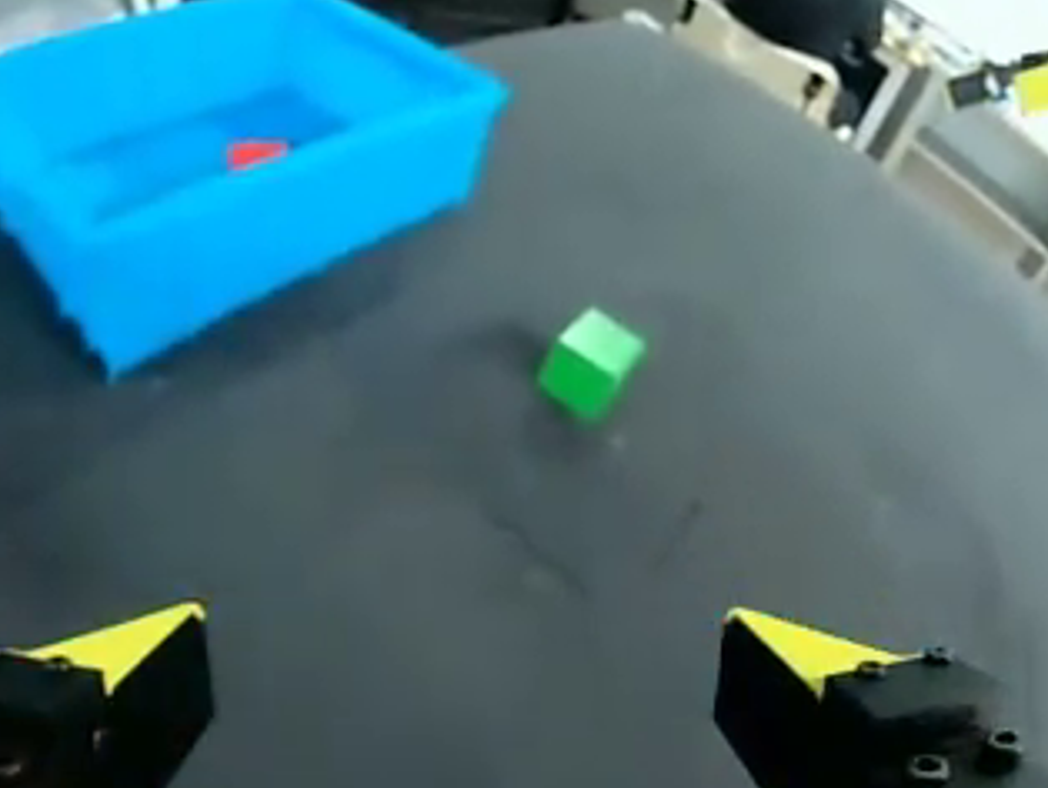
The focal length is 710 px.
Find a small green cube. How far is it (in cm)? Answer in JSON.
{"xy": [592, 358], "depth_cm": 28.2}
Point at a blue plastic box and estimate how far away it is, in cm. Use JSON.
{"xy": [105, 128], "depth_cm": 33.4}
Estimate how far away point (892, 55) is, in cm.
178.6
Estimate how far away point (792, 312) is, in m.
0.405
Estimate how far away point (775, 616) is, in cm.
25.0
